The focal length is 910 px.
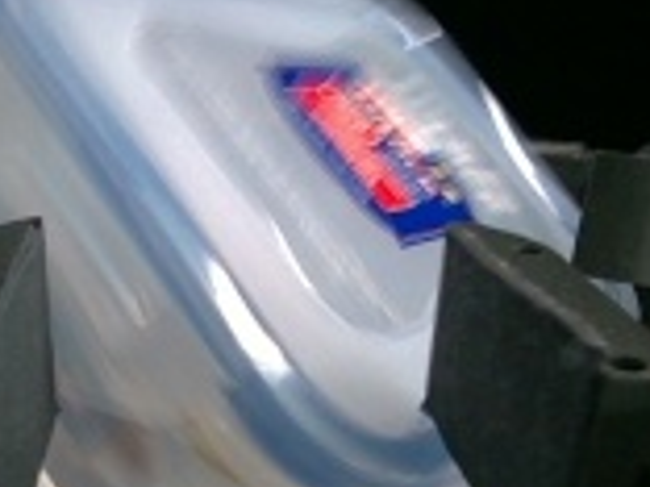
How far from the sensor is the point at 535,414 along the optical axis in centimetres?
9.3

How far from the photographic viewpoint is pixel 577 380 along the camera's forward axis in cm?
8.6

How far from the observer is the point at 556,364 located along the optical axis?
91 millimetres

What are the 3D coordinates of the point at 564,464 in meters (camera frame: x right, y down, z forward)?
(0.022, 0.021, 0.087)

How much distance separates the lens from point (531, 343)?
0.315 feet

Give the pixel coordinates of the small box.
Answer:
[218, 214]

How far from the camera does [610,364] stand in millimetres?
85

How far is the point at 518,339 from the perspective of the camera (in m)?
0.099

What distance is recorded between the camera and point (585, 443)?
0.085 m

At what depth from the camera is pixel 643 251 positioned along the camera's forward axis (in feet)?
0.586
